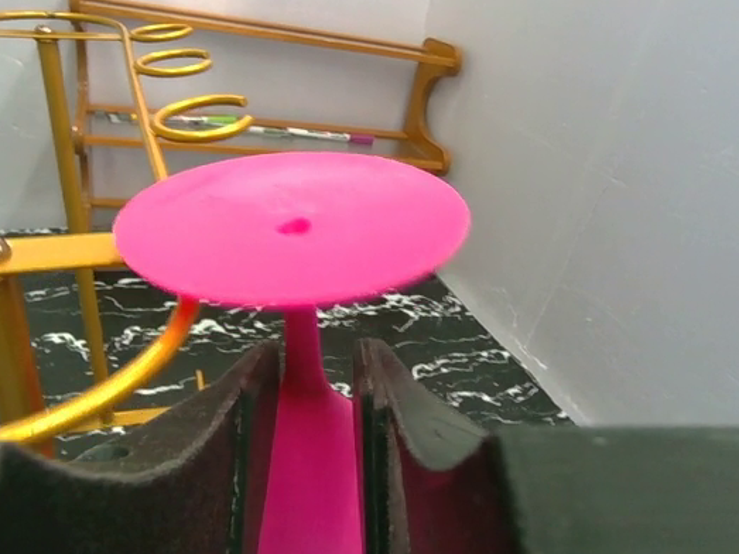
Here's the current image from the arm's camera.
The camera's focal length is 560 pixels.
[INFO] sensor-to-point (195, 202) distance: 12.3 cm
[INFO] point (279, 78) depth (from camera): 80.4 cm
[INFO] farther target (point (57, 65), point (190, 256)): point (57, 65)
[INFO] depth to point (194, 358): 57.6 cm
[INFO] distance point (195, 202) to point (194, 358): 48.6 cm
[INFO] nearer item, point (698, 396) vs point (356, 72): point (698, 396)
